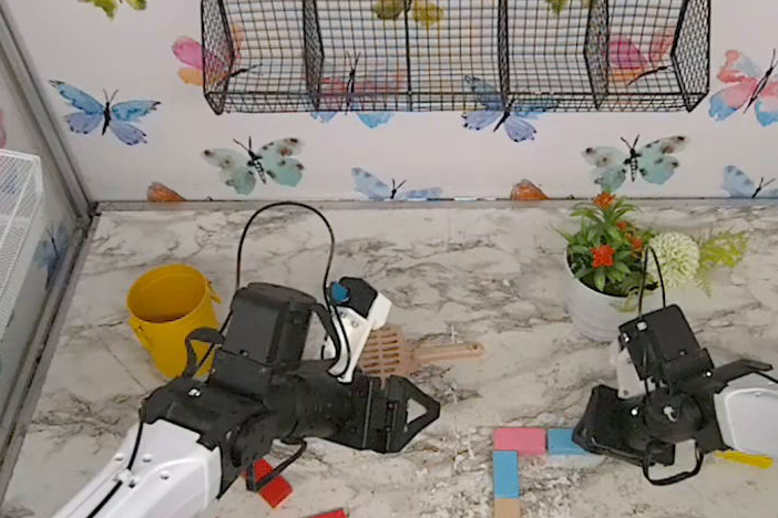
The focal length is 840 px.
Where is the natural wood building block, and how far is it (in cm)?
(508, 514), 92.3 cm
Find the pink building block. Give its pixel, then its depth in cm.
(529, 441), 97.9 cm
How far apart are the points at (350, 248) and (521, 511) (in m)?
0.453
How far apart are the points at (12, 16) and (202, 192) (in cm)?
34.5
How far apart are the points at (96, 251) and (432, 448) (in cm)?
57.1
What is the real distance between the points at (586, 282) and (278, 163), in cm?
49.9
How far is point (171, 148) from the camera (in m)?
1.202
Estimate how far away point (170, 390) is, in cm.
60.9
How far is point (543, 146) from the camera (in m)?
1.191
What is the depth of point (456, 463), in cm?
97.2
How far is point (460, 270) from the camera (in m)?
1.162
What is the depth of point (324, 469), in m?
0.970
